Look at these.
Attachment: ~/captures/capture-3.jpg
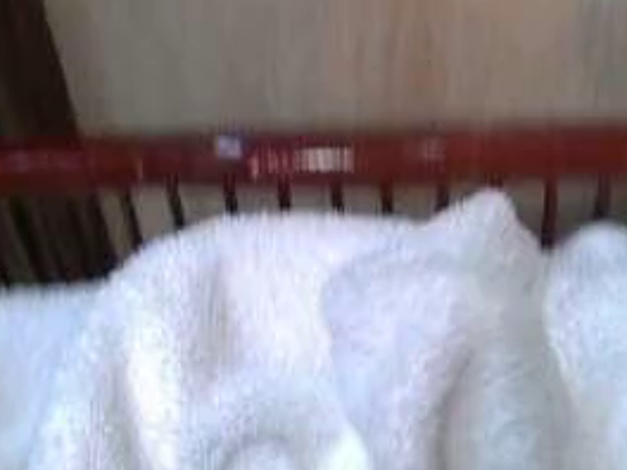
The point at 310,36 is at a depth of 30.6 centimetres.
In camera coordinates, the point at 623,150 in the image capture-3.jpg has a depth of 24.8 centimetres.
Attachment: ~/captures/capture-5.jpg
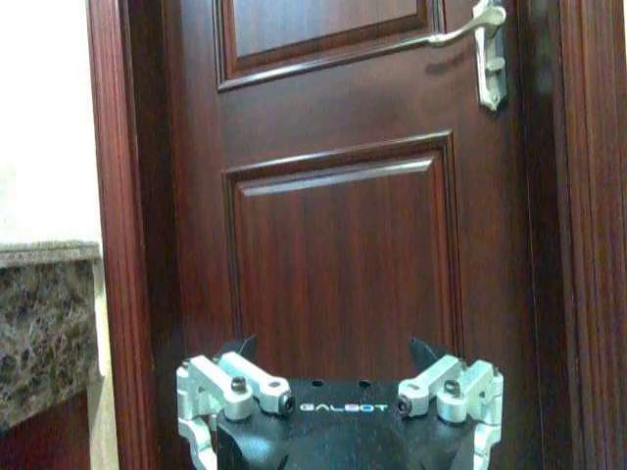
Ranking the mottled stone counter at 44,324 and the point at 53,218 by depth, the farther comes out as the point at 53,218.
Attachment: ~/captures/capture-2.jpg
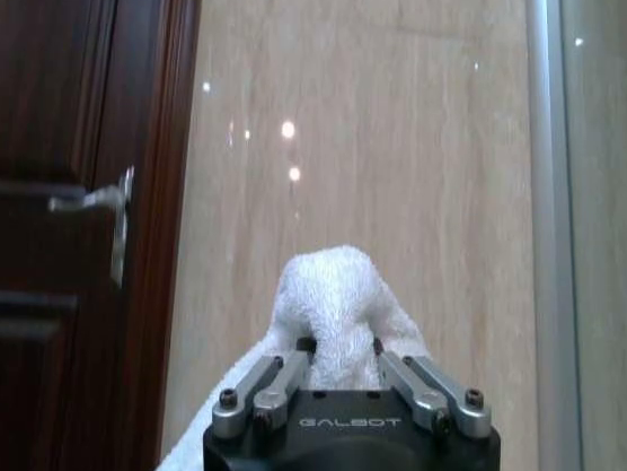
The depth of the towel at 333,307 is 18.3 centimetres.
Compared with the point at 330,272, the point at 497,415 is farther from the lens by 30.5 centimetres.
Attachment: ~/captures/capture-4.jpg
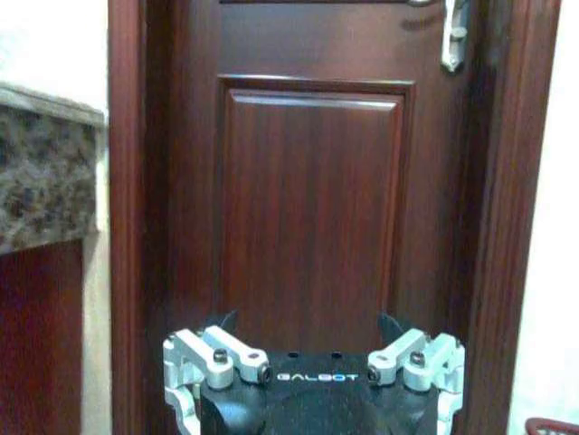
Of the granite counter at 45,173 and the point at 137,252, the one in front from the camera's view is the granite counter at 45,173.
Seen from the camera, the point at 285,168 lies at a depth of 67.5 centimetres.
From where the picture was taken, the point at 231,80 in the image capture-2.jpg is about 54.2 centimetres away.
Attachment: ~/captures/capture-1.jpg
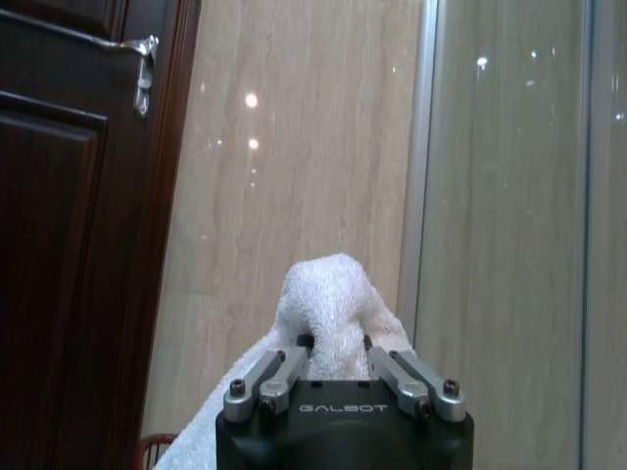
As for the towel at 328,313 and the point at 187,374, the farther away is the point at 187,374.
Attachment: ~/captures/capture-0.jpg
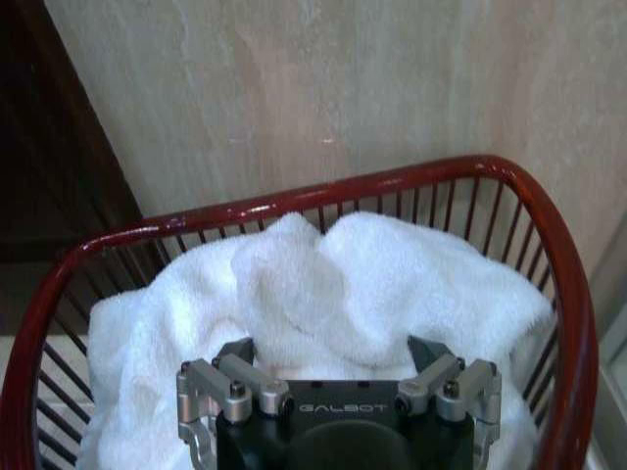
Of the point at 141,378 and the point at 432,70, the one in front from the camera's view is the point at 141,378.
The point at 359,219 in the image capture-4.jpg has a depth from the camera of 65.8 centimetres.
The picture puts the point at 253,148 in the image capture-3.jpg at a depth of 26.7 centimetres.
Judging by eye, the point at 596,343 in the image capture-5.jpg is 41.8 centimetres from the camera.
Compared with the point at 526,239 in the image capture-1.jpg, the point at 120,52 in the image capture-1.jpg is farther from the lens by 29.4 centimetres.
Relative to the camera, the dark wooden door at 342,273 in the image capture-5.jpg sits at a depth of 60.2 centimetres.
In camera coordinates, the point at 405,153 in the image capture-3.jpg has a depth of 25.8 centimetres.
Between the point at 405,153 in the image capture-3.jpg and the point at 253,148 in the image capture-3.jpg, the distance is 5.2 centimetres.
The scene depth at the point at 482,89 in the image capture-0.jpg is 25.3 centimetres.
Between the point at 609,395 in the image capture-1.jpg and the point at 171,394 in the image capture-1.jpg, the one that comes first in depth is the point at 609,395 in the image capture-1.jpg.
